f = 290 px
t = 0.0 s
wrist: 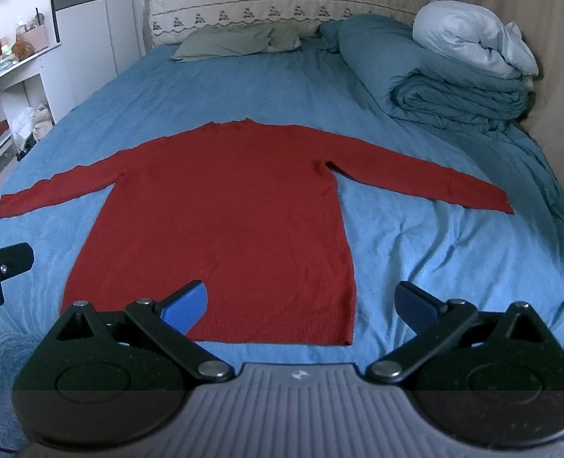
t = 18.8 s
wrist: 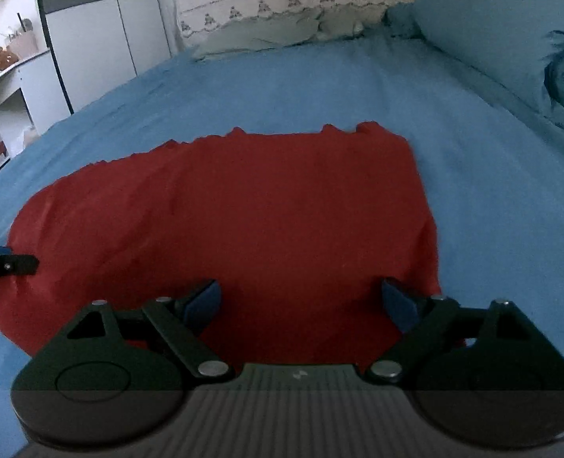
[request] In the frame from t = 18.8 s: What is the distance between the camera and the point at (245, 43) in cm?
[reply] Roughly 100.3 cm
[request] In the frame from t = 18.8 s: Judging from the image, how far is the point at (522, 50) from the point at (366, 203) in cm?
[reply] Roughly 40.4 cm
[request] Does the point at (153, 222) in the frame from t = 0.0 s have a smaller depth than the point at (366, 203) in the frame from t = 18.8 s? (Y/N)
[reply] N
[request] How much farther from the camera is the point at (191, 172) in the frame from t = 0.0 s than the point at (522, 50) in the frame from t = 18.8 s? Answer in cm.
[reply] 32.8 cm
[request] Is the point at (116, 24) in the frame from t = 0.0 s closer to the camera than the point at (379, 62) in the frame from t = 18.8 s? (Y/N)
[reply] N
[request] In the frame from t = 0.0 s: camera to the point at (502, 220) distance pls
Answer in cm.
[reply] Roughly 48.7 cm
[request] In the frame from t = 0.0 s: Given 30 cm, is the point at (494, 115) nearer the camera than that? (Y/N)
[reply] N
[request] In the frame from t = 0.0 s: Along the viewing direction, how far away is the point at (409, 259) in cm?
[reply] Roughly 43.3 cm
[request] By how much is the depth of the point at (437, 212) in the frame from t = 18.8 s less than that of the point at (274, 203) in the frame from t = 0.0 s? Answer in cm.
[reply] 35.3 cm
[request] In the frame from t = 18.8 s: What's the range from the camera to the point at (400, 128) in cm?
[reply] Roughly 27.8 cm
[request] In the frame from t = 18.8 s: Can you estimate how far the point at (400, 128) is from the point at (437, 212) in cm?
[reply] Roughly 14.9 cm
